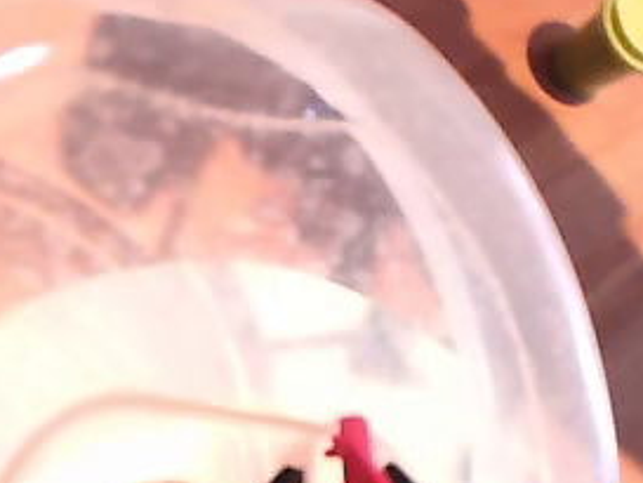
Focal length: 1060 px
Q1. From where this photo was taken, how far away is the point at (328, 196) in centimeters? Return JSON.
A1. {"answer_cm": 19.3}

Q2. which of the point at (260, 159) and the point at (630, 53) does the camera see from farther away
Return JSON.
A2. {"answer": "point at (630, 53)"}

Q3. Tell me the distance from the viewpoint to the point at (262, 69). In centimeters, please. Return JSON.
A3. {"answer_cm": 18.9}

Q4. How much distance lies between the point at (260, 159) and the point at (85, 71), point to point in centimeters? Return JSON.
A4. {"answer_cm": 3.4}

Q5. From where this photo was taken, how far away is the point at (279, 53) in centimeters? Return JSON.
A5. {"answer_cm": 18.9}

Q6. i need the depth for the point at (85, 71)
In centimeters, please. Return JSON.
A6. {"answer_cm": 17.8}

